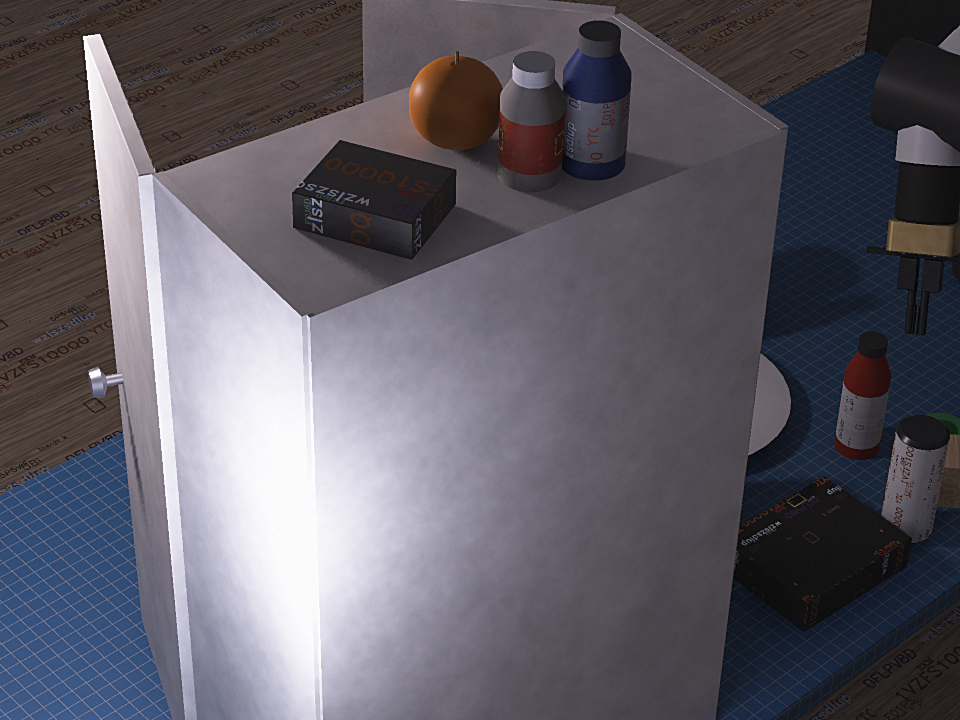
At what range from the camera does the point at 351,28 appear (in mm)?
4647

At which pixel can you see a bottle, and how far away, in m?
(531, 125), 1.602 m

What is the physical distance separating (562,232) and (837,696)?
68.31 inches

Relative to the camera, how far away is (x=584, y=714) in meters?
1.97

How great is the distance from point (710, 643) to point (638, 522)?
0.721ft

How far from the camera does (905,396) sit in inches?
98.53

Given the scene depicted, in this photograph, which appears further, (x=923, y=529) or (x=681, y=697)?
(x=923, y=529)

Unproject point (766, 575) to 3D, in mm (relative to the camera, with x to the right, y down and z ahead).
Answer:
(281, 212, 2220)

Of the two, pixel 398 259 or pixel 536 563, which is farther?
pixel 536 563

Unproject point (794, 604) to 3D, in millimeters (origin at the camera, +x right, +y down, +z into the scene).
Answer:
(306, 238, 2203)

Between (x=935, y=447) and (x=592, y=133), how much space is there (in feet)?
2.47

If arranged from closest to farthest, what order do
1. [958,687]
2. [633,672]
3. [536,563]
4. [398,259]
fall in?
[398,259] → [536,563] → [633,672] → [958,687]

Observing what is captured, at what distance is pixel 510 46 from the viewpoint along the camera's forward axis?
187.7cm

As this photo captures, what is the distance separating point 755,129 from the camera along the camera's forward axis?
5.610 ft

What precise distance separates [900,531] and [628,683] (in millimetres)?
419

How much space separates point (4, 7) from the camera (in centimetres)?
468.6

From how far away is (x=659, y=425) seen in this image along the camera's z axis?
181.2 cm

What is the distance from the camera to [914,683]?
10.565 feet
